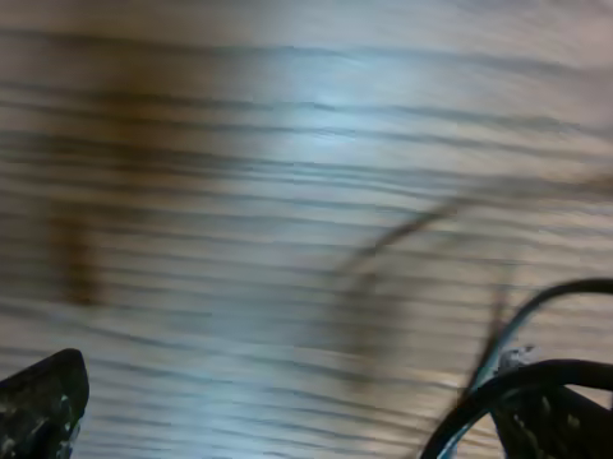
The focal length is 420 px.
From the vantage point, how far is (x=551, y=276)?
0.460 feet

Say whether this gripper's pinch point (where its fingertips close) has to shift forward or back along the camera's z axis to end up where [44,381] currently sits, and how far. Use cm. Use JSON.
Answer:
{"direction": "back", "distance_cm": 1.8}

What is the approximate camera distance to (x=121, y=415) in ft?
0.397

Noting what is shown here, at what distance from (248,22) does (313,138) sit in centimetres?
3.3

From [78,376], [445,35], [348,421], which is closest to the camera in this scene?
[78,376]

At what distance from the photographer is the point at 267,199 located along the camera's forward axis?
0.114m

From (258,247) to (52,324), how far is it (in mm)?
60

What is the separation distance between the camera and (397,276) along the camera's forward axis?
0.128m

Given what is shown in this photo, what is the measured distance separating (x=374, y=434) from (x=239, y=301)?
0.069 m

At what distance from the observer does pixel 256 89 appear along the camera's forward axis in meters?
0.107

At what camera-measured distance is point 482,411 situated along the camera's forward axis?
14.7 centimetres

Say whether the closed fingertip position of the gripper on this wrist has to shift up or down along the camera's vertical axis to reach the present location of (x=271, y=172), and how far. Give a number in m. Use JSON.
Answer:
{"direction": "up", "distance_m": 0.049}

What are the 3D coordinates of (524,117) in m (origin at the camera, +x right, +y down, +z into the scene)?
(0.064, -0.033, 0.124)

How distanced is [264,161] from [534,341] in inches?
4.43

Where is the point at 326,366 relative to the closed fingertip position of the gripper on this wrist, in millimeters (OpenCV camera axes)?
(10, 9, 36)

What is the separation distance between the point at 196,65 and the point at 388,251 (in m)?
0.074

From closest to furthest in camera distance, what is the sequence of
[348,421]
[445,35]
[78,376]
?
[78,376] < [445,35] < [348,421]

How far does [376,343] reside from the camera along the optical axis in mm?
133

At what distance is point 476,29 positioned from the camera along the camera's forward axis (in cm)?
11.5

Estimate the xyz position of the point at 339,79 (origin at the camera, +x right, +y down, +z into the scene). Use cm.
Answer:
(0.9, -4.0, 11.0)

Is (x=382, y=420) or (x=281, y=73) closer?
(x=281, y=73)

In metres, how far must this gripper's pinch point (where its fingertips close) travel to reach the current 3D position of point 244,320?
0.031

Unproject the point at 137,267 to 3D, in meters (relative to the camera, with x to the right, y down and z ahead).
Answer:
(-0.046, 0.010, 0.111)

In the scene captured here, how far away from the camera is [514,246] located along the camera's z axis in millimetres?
134

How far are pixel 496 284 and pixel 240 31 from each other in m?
0.109

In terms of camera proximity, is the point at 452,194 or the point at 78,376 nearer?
the point at 78,376
